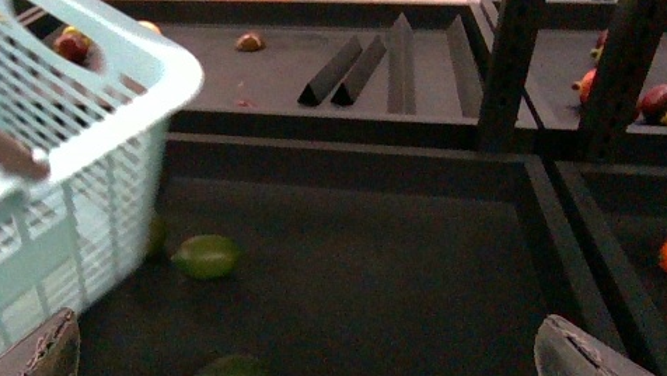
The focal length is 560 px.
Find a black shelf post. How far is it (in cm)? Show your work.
Pixel: (520, 4)
Edge pixels: (503, 1), (541, 10)
Apparent size = √((541 - 503)² + (10 - 1)²) = 39 px
True size ≈ 4.9 cm
Distance = focal length × true size / apparent size = 560 × 4.9 / 39 = 70.4 cm
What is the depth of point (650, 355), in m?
0.523
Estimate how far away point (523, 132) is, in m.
0.862
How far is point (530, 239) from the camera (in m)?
0.746
